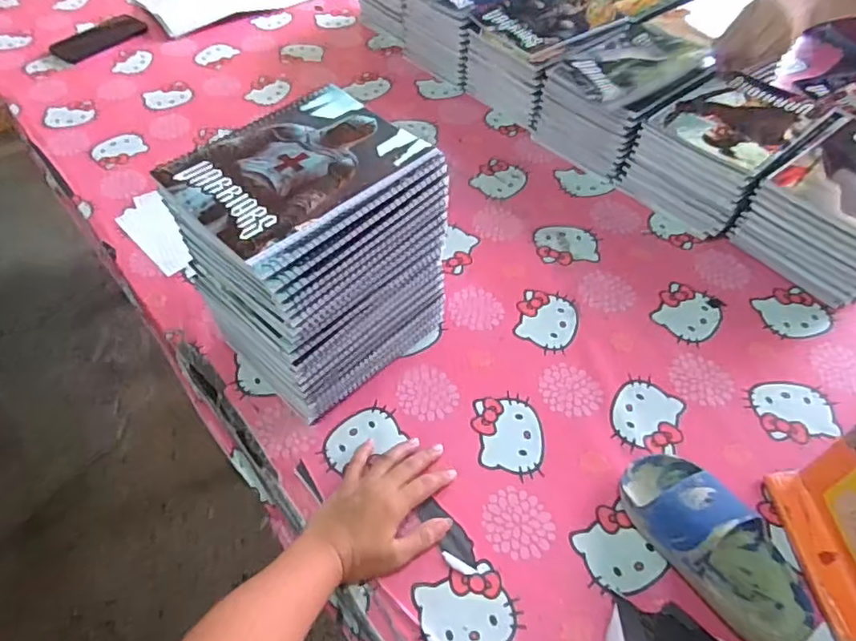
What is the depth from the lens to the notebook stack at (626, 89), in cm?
87.8
